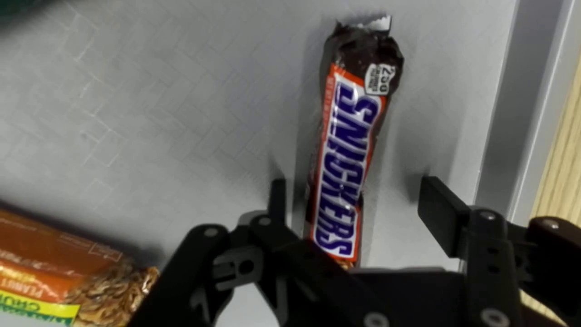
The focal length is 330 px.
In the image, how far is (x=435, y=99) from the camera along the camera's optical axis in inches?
6.15

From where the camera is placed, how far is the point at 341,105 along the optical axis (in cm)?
12.2

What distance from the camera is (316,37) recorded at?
0.461ft

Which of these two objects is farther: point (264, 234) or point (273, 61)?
point (273, 61)

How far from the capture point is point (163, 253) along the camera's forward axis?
0.580 feet

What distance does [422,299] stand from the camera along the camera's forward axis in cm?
8.8

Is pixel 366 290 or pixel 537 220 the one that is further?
pixel 537 220

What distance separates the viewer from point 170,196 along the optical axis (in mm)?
164

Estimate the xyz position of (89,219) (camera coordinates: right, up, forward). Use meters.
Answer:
(-0.101, -0.027, 0.165)

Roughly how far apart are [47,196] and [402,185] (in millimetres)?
175

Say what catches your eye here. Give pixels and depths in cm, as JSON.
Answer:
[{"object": "grey tray", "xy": [158, 113], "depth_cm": 14.7}]

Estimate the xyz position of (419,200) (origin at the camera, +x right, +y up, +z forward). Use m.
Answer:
(0.065, -0.018, 0.171)

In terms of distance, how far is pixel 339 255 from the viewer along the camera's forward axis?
0.490ft

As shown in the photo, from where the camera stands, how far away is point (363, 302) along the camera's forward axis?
0.076 meters

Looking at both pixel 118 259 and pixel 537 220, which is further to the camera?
pixel 118 259

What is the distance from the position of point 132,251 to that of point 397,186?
14.3 cm

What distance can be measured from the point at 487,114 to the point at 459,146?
0.75 inches

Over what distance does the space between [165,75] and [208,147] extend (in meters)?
0.036
